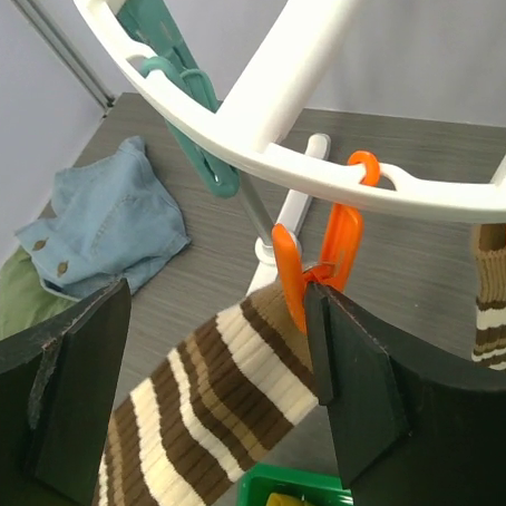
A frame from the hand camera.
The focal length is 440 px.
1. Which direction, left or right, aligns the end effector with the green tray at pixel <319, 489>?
right
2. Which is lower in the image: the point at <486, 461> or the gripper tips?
the point at <486, 461>
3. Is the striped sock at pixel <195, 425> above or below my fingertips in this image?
below
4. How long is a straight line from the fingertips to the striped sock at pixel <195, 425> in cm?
6.8 cm
